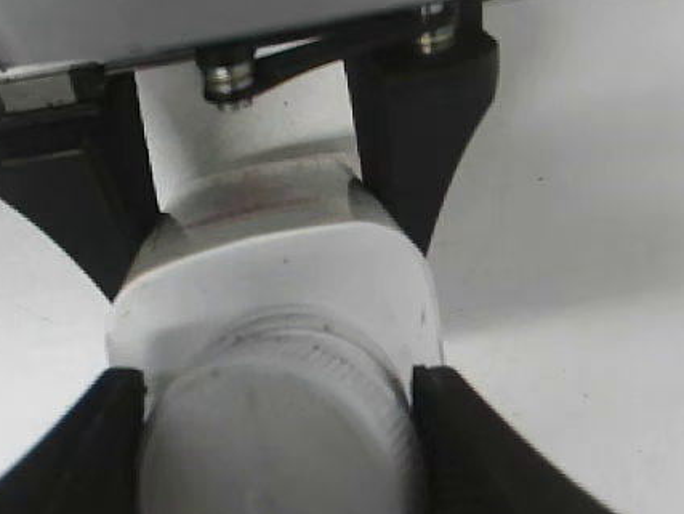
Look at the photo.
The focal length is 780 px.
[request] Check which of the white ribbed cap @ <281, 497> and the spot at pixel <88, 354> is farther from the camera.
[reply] spot at pixel <88, 354>
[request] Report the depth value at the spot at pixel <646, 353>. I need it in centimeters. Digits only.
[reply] 23.9
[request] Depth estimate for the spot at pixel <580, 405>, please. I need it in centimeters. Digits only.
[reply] 24.3
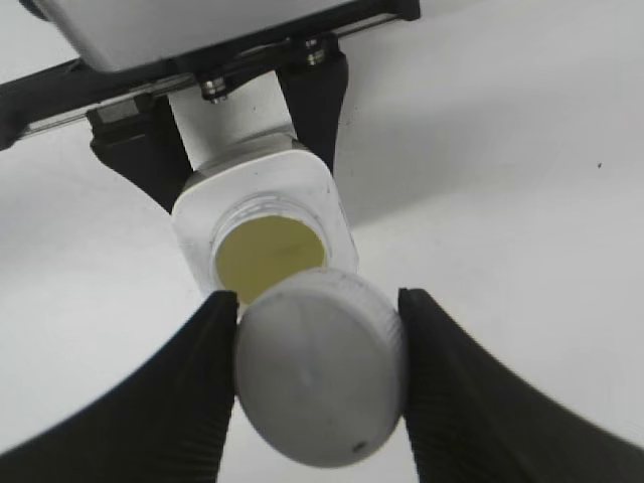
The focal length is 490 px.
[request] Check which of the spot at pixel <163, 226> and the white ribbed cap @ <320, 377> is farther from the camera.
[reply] spot at pixel <163, 226>
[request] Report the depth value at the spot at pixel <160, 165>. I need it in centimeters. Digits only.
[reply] 18.1
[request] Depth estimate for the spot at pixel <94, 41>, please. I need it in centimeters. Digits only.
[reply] 9.8
